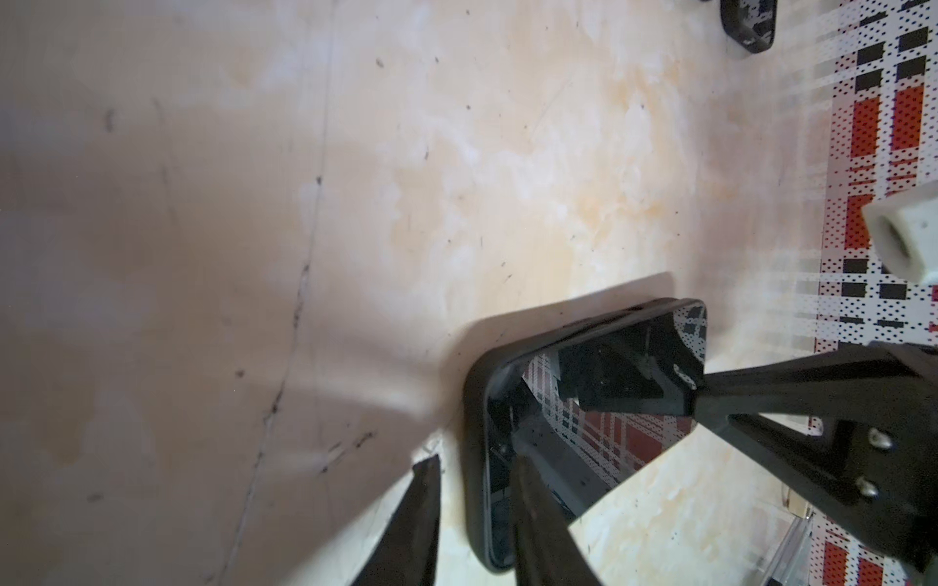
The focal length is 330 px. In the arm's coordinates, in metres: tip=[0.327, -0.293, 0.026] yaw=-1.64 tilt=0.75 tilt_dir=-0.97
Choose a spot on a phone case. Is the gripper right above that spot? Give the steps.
Phone case: pixel (474, 401)
Where the gripper would land: (441, 454)
Gap right in the image ≈ 0.007 m
Gap up in the image ≈ 0.018 m
Image right, in the arm's axes = (cos(yaw), sin(yaw)) = (cos(-1.64), sin(-1.64)) = (-0.069, -0.998)
Image up, in the arm's axes = (-sin(yaw), cos(yaw)) = (0.998, -0.069)
Move = gap right × image right + gap up × image up = 0.007 × (-0.069, -0.998) + 0.018 × (0.998, -0.069) = (0.017, -0.008) m
Goal = tip + move = (0.327, -0.293) + (0.017, -0.008) = (0.344, -0.301) m
Length of the move = √(0.017² + (-0.008)²) = 0.019 m
Lined up (within 0.02 m)? 0.019 < 0.02, so yes
